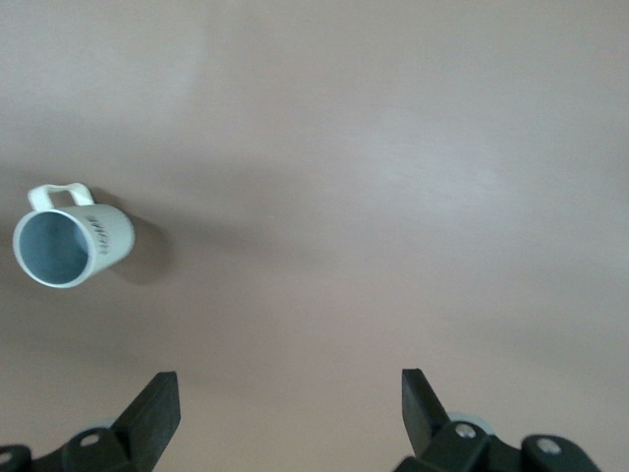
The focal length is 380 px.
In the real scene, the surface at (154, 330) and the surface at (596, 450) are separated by 24.8 inches, point to point.
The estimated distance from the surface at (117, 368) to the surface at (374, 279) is 14.5 inches.
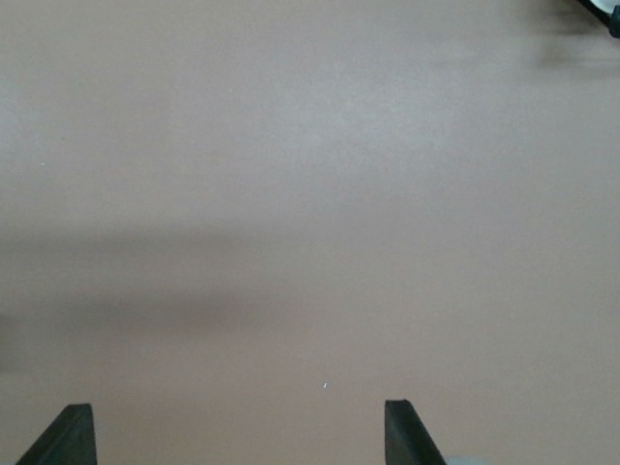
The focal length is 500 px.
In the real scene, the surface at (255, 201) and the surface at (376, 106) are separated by 7.1 inches, point to point.
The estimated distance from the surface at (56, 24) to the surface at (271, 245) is 14.1 inches.
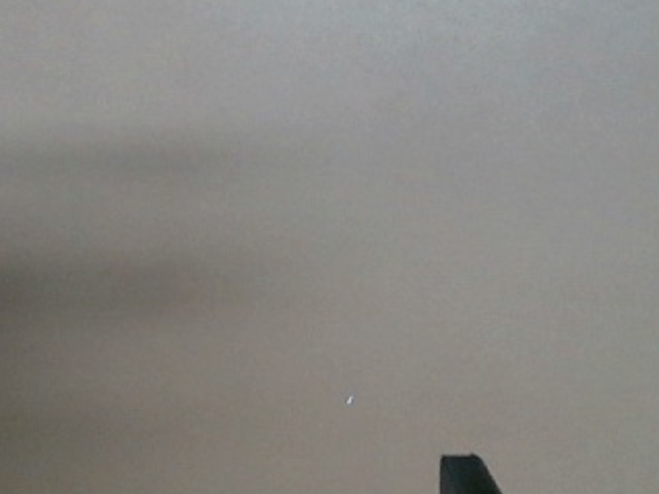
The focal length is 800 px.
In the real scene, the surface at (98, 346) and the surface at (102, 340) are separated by 0.2 inches, point to point.
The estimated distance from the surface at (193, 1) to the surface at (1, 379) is 12.5 inches.
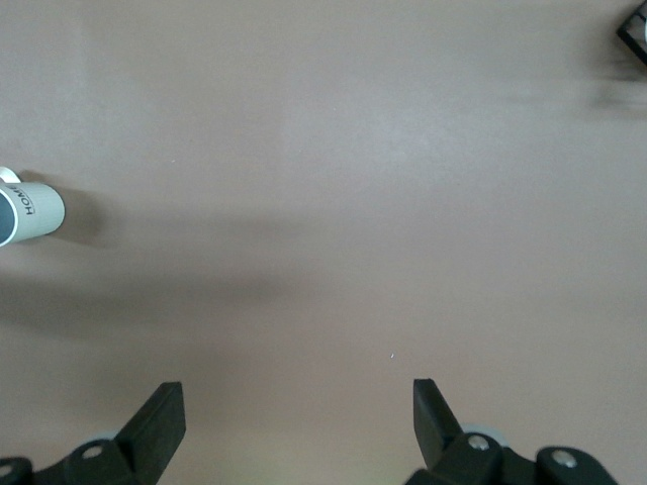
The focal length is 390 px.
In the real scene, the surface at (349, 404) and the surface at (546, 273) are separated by 14.3 inches, point to point.
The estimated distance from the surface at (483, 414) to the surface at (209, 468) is 18.1 inches.
